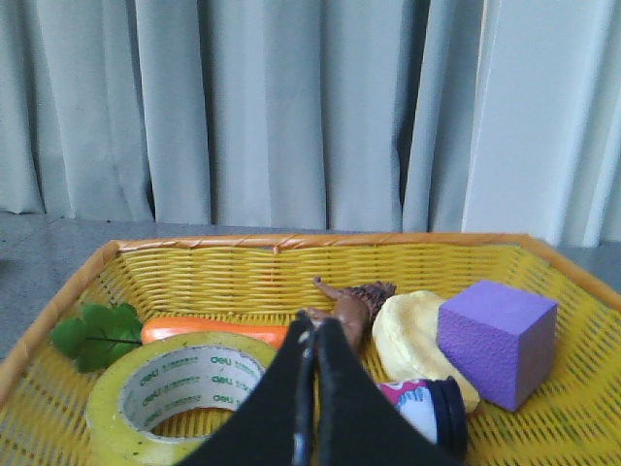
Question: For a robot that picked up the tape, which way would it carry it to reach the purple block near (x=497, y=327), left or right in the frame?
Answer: right

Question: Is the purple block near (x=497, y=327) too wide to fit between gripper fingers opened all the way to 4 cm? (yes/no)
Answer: yes

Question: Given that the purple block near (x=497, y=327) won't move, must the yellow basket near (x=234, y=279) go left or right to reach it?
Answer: right

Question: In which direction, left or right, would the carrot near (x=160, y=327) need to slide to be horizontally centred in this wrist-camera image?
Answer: right

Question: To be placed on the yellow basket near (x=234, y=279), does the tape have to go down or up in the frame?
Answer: up

